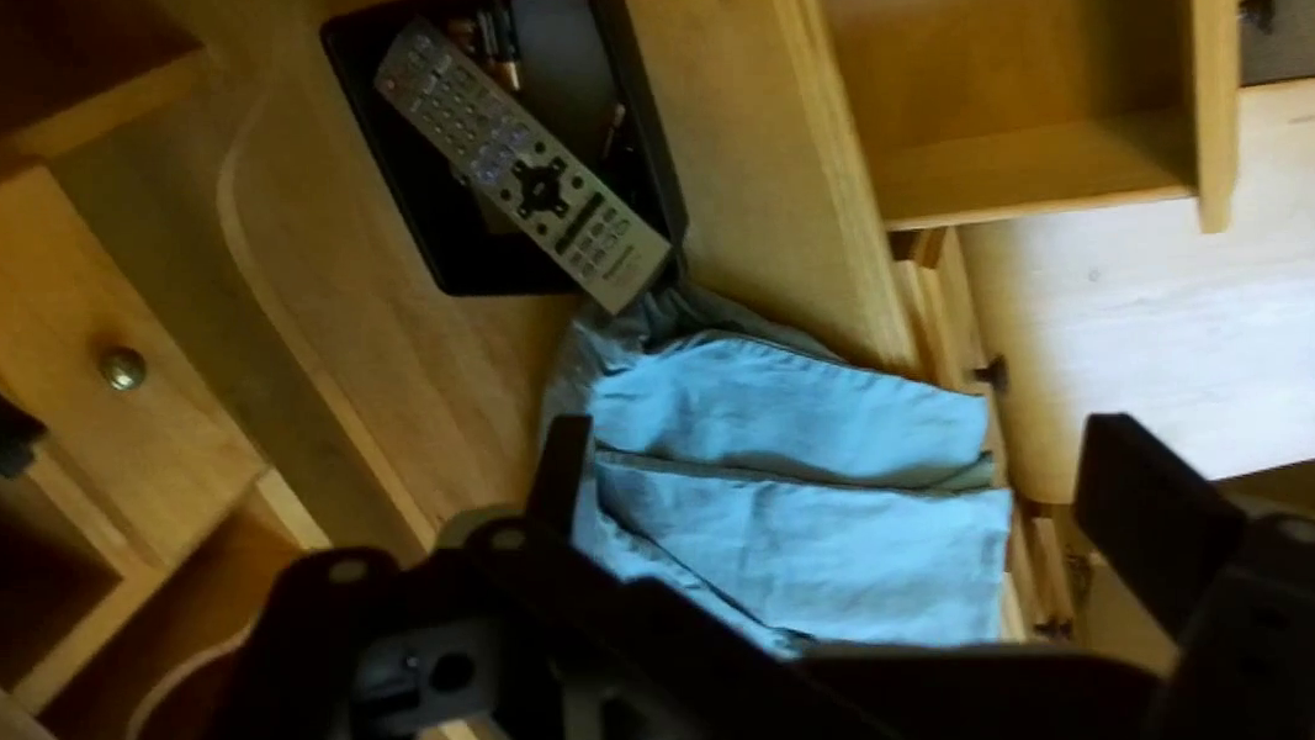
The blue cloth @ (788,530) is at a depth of 0.589 meters.
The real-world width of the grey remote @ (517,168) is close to 0.049 meters.
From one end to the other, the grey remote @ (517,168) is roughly 0.190 meters.
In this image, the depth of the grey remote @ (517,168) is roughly 0.465 meters.
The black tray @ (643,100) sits 0.465 meters from the camera.
